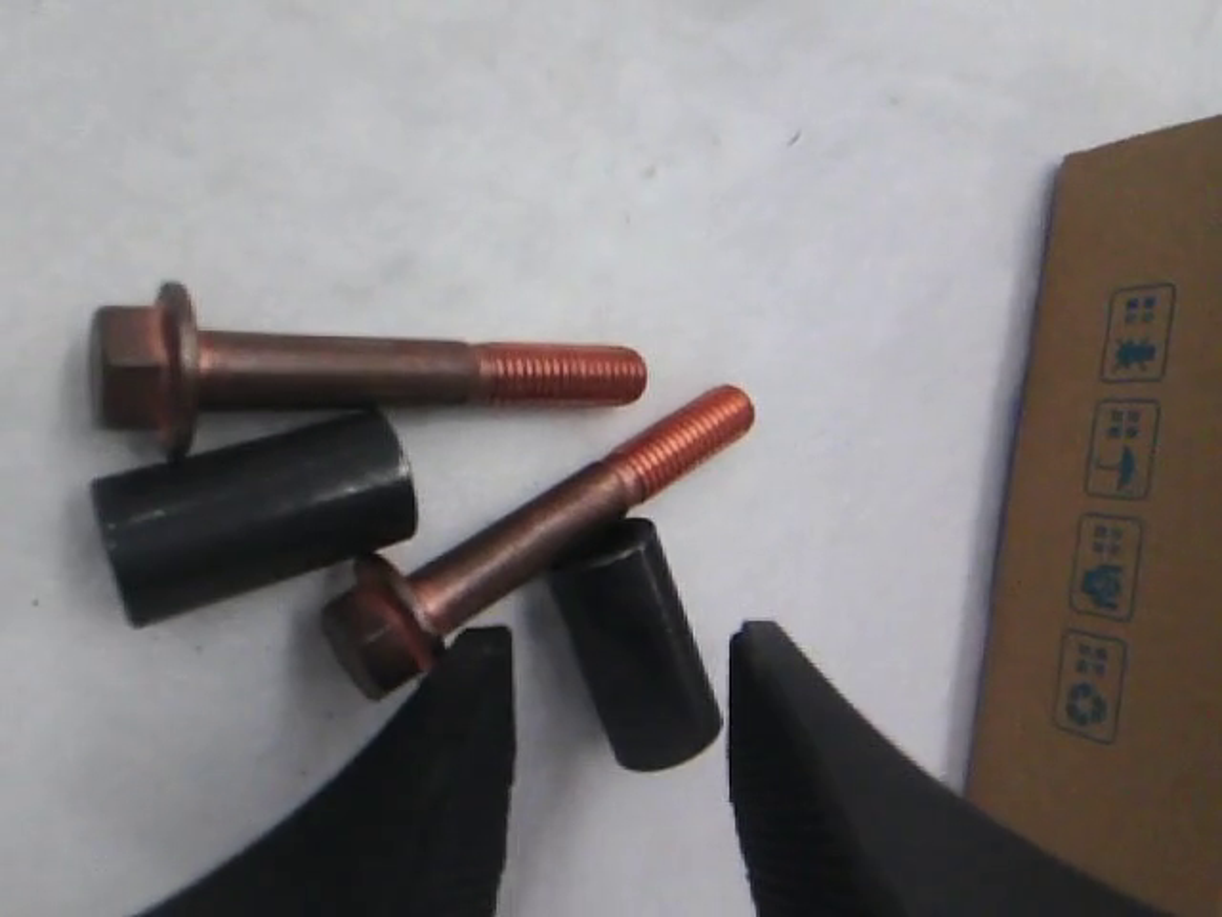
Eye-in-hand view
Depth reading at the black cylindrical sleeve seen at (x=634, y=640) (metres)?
Looks like 0.13m.
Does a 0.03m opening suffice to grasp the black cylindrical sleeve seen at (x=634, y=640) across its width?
Yes
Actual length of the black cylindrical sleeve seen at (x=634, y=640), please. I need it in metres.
Approximately 0.03m.
